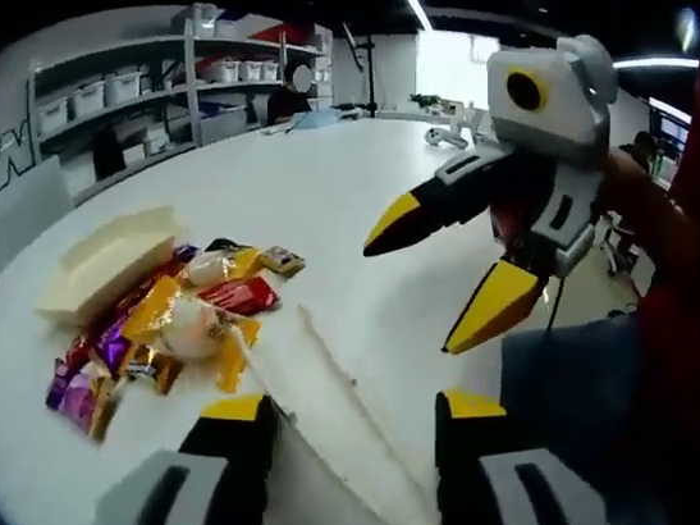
In camera coordinates, point (x=316, y=384) has a depth of 5.0 inches.
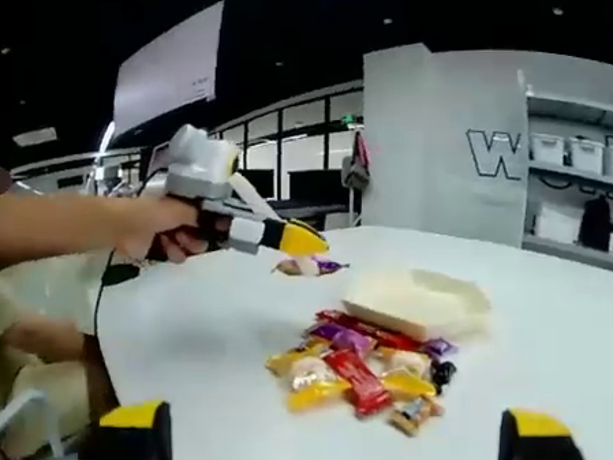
In camera coordinates, point (x=273, y=344) has a depth of 11.6 inches.
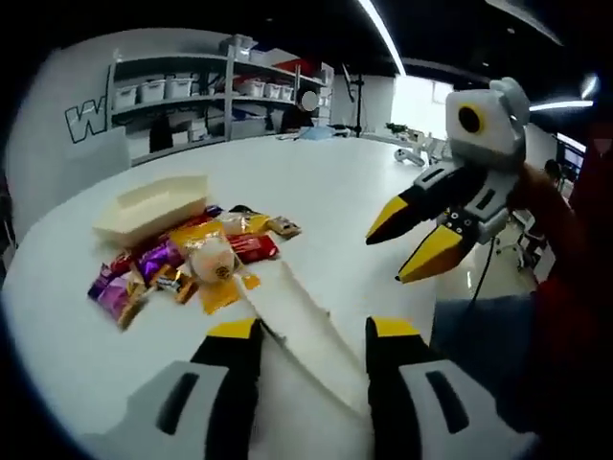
In camera coordinates, point (x=376, y=111) has a depth of 178.9 inches.
